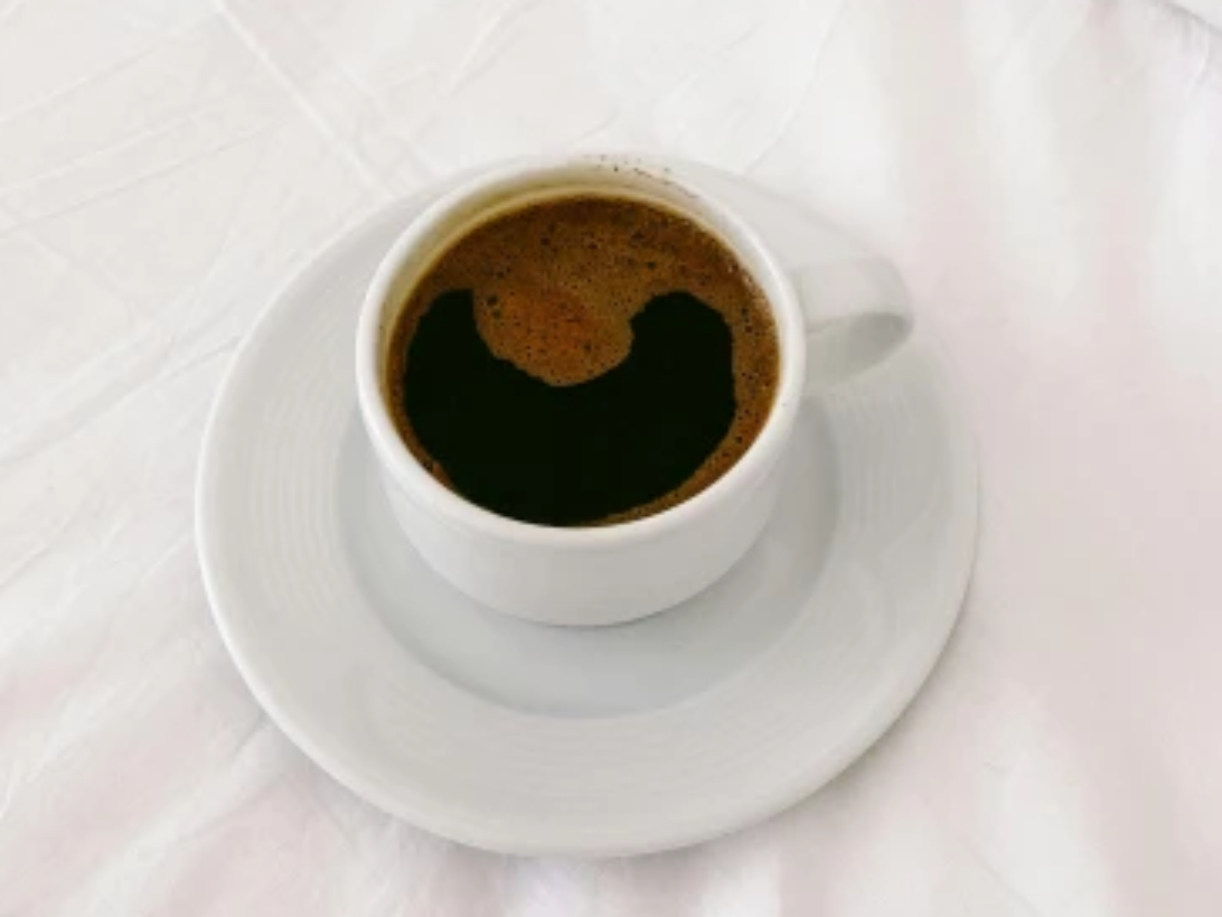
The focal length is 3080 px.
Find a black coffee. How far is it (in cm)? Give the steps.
Position in the image: (582, 361)
Edge pixels: (387, 381), (777, 340)
Size in the image = √((777 − 387)² + (381 − 340)²) = 392 px
Actual size ≈ 7.4 cm
Distance = focal length × actual size ÷ size in the image = 3080 × 7.4 ÷ 392 = 58.1 cm
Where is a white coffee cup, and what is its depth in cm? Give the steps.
Position in the image: (632, 545)
Edge pixels: (397, 518), (887, 270)
Size in the image = √((887 − 397)² + (518 − 270)²) = 549 px
Actual size ≈ 10.0 cm
Distance = focal length × actual size ÷ size in the image = 3080 × 10.0 ÷ 549 = 56.1 cm
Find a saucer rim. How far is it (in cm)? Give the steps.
Position in the image: (572, 834)
Edge pixels: (196, 552), (955, 626)
Size in the image = √((955 − 196)² + (626 − 552)²) = 763 px
Actual size ≈ 13.9 cm
Distance = focal length × actual size ÷ size in the image = 3080 × 13.9 ÷ 763 = 56.1 cm
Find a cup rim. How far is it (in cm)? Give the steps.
Position in the image: (575, 183)
Edge pixels: (357, 361), (804, 337)
Size in the image = √((804 − 357)² + (361 − 337)²) = 448 px
Actual size ≈ 8.3 cm
Distance = focal length × actual size ÷ size in the image = 3080 × 8.3 ÷ 448 = 57.1 cm
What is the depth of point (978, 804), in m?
0.568
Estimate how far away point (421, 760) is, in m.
0.562
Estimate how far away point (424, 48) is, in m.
0.673
